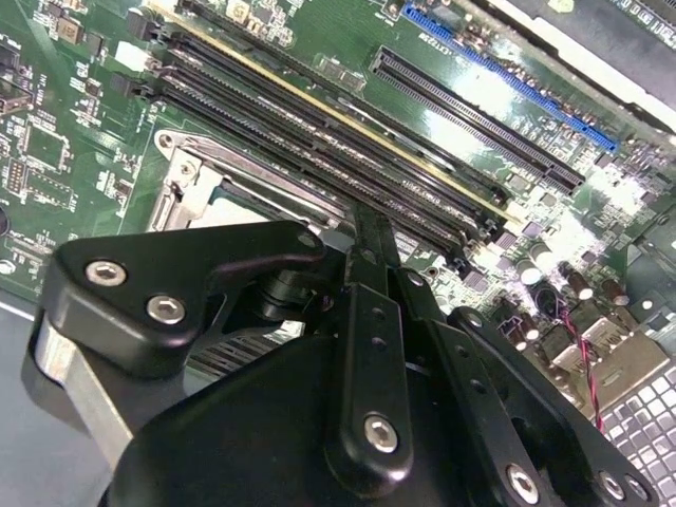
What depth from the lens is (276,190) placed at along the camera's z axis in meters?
0.175

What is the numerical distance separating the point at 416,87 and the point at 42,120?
0.497 ft

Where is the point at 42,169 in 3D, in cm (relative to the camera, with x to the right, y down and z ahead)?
(-12.9, -3.6, 18.1)

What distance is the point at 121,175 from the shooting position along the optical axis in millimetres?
179

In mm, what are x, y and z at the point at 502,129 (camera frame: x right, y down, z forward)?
(60, -44, 150)

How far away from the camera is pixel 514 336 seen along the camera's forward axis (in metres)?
0.194

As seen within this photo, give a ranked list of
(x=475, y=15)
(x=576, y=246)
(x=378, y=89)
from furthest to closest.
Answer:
1. (x=576, y=246)
2. (x=378, y=89)
3. (x=475, y=15)

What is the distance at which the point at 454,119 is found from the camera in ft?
0.491

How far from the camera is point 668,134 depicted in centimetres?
8.9

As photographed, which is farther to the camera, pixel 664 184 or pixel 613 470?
pixel 664 184

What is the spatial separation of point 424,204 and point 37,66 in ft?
0.529

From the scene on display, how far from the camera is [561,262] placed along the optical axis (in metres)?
0.184

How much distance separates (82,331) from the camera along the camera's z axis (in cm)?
6.7

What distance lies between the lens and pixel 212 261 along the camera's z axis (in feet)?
0.287

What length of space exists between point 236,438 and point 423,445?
0.034m

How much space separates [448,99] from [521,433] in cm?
10.8

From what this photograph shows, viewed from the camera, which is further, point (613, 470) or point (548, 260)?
point (548, 260)

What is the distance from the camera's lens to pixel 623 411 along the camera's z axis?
17.2 centimetres

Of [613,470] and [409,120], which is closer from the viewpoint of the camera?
[613,470]

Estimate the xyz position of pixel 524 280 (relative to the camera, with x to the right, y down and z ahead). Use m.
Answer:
(0.081, 0.013, 0.180)

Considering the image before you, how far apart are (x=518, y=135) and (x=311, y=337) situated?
0.116 metres

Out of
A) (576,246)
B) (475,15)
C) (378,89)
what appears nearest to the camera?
(475,15)

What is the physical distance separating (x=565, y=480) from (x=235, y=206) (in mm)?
142
